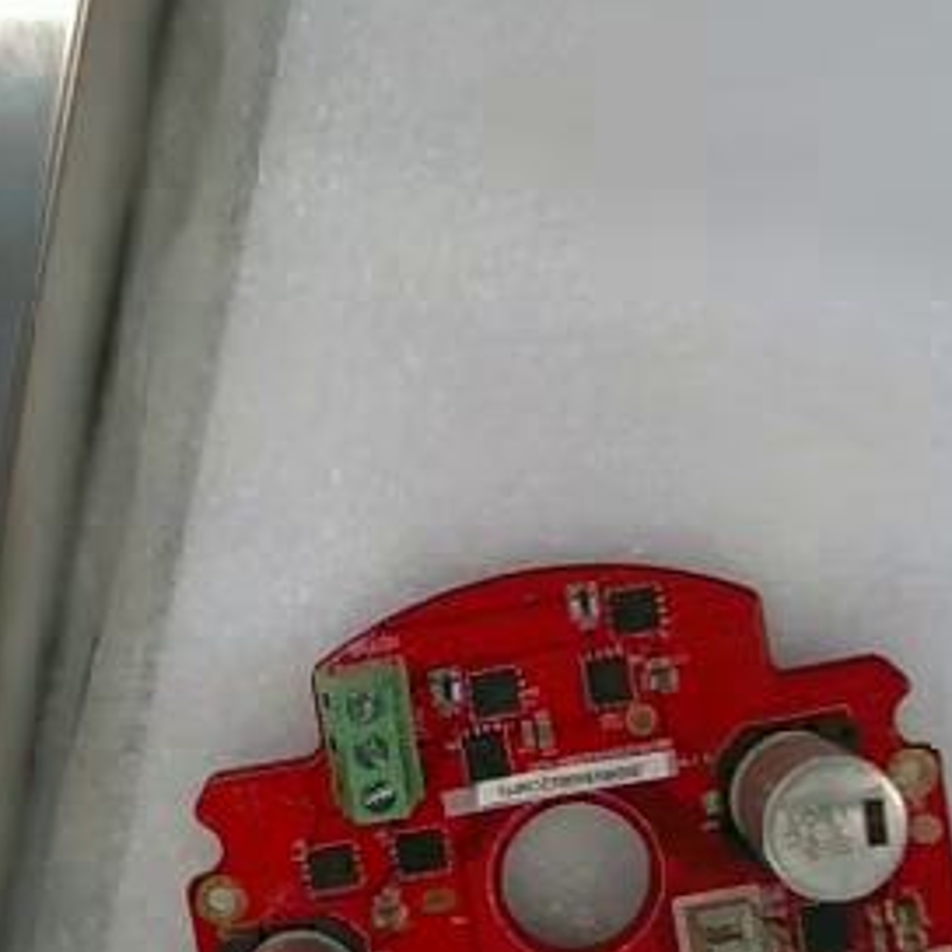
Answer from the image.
**Does the green terminal block measure wider than 0.8 inches across? Answer yes or no.**
No.

**How far into the scene is the green terminal block, counting from the camera? Roughly is fine. Write numbers in words.**
Six inches.

